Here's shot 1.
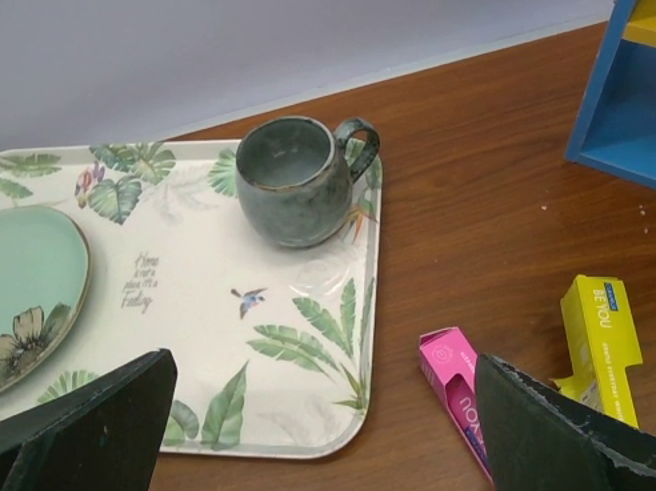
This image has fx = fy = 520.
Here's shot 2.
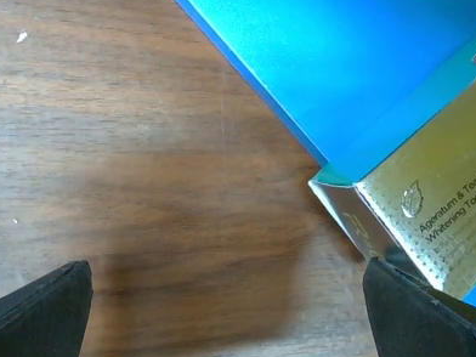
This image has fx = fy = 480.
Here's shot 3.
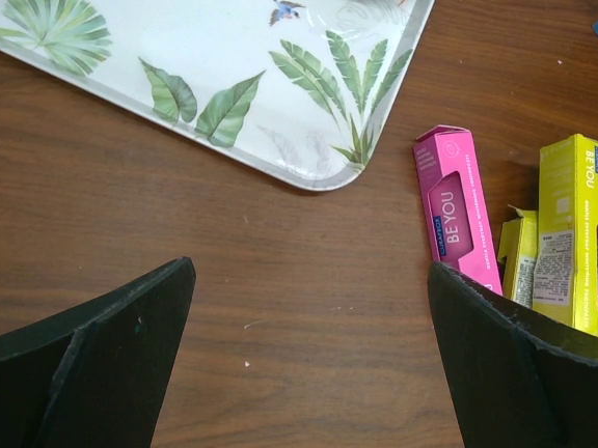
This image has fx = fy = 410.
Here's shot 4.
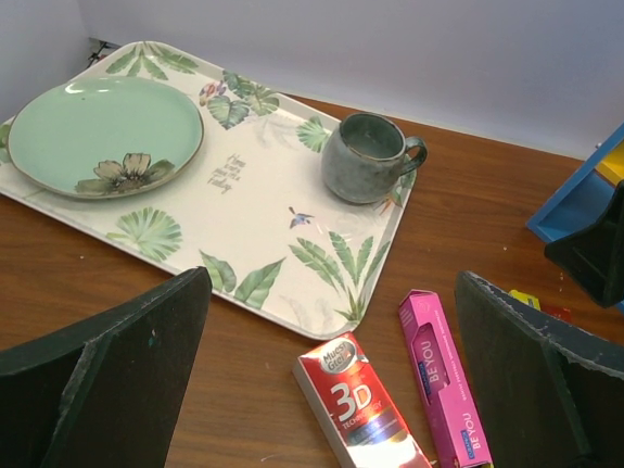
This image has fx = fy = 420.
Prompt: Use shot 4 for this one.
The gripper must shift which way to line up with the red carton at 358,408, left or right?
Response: Confirmed: right.

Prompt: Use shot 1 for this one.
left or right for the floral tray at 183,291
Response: Left, that's it.

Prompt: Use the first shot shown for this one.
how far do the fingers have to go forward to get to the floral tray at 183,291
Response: 218 mm forward.

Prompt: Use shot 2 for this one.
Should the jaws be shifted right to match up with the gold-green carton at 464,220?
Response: Yes

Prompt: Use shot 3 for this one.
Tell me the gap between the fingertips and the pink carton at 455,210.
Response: Approximately 194 mm.

